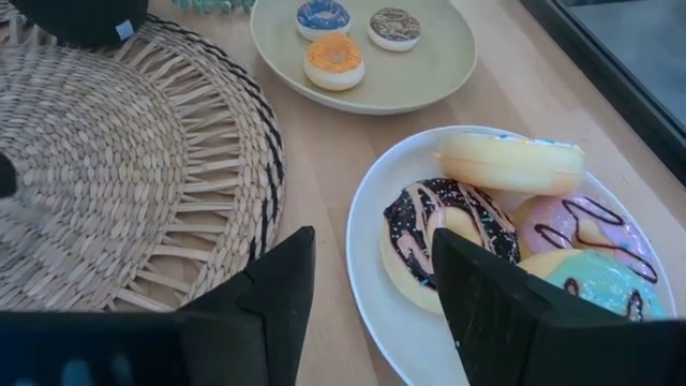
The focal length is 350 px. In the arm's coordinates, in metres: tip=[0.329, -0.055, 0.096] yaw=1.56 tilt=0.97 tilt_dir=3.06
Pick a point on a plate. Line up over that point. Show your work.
Plate: at (411, 332)
Going straight down, the gripper lands at: (342, 330)
Gap right in the picture ~ 0.037 m
Gap up in the picture ~ -0.003 m
Picture right, in the arm's axes = (cos(yaw), sin(yaw)) = (cos(1.56), sin(1.56)) = (0.011, 1.000)
Picture up, in the arm's axes = (-sin(yaw), cos(yaw)) = (-1.000, 0.011)
Move = gap right * picture right + gap up * picture up = 0.037 * (0.011, 1.000) + (-0.003) * (-1.000, 0.011) = (0.003, 0.037) m
Target = tip + move = (0.329, -0.055) + (0.003, 0.037) = (0.332, -0.018) m
Distance to move = sqrt(0.003**2 + 0.037**2) = 0.037 m
Lined up already (within 0.02 m)? 0.037 >= 0.02, so no
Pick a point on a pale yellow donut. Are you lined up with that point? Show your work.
Pale yellow donut: at (504, 162)
Going straight down, the gripper lands at: (342, 330)
Gap right in the picture ~ 0.082 m
Gap up in the picture ~ 0.073 m
Picture right, in the arm's axes = (cos(yaw), sin(yaw)) = (cos(1.56), sin(1.56)) = (0.011, 1.000)
Picture up, in the arm's axes = (-sin(yaw), cos(yaw)) = (-1.000, 0.011)
Move = gap right * picture right + gap up * picture up = 0.082 * (0.011, 1.000) + 0.073 * (-1.000, 0.011) = (-0.072, 0.083) m
Target = tip + move = (0.329, -0.055) + (-0.072, 0.083) = (0.257, 0.028) m
Distance to move = sqrt((-0.072)**2 + 0.083**2) = 0.110 m
Lined up (within 0.02 m)? 0.110 >= 0.02, so no
